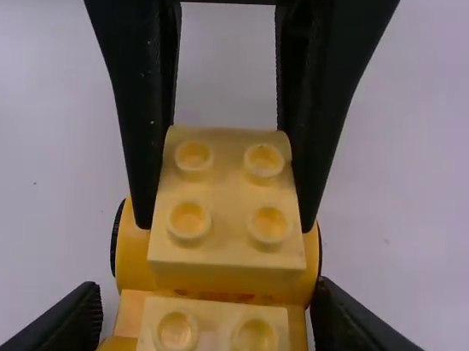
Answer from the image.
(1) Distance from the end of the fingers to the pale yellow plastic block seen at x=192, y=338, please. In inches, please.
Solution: 1.2 inches
